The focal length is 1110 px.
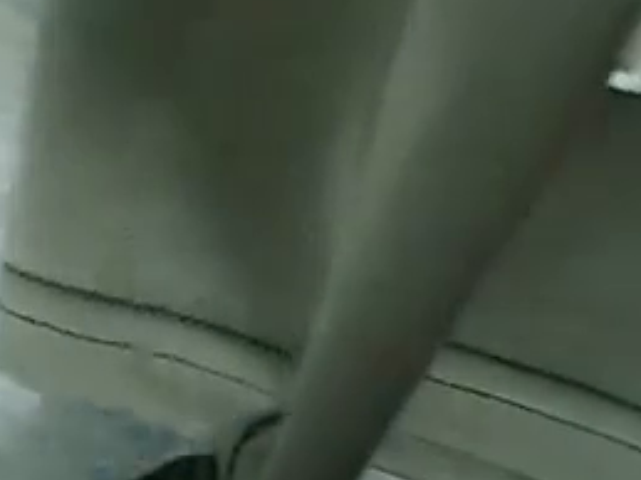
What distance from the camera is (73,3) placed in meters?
0.183

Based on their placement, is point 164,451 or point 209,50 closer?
point 209,50

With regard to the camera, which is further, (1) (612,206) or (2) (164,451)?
(2) (164,451)

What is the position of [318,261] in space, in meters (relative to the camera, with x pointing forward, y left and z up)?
(0.179, 0.000, -0.003)

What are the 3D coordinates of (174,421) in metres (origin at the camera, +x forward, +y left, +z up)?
(0.191, 0.025, -0.031)

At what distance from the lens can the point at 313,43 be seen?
0.171 meters

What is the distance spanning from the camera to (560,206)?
16.9cm

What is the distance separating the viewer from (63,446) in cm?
21.3

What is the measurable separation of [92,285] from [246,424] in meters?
0.035

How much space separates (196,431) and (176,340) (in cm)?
1.6

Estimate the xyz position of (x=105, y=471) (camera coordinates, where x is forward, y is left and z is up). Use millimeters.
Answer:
(212, 42, -45)

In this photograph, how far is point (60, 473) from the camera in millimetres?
215

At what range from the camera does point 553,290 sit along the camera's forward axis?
0.565 feet

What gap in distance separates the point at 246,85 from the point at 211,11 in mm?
12

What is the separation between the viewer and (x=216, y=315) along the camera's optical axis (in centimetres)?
18.6

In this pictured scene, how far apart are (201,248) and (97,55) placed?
3.5 cm

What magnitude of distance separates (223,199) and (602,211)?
59 millimetres

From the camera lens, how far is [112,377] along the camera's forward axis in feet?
0.630

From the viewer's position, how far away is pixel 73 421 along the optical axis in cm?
21.1
